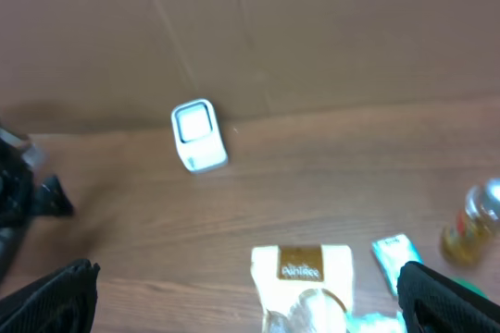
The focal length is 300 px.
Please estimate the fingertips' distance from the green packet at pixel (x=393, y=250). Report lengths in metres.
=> 0.399 m
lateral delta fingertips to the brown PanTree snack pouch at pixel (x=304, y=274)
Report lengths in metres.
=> 0.071 m to the right
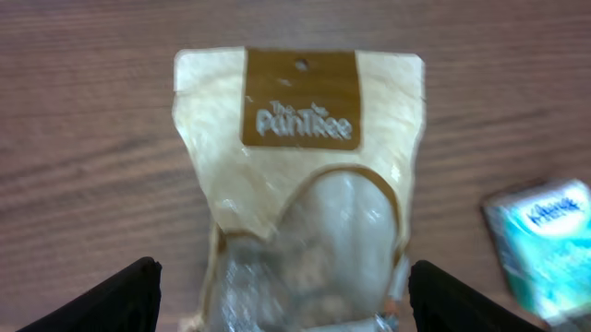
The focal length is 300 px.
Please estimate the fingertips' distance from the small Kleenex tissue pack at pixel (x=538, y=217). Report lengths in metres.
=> 0.162 m
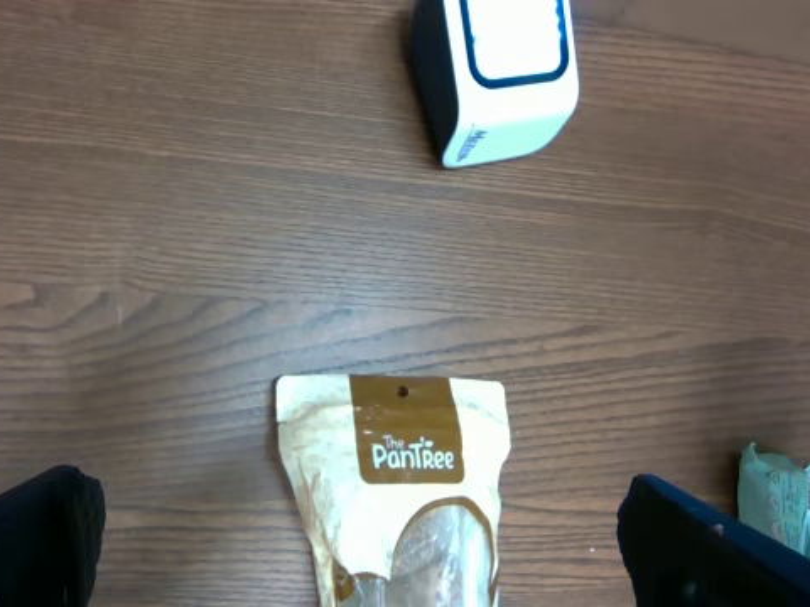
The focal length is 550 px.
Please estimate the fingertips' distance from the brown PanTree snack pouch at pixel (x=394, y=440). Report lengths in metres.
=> 0.225 m
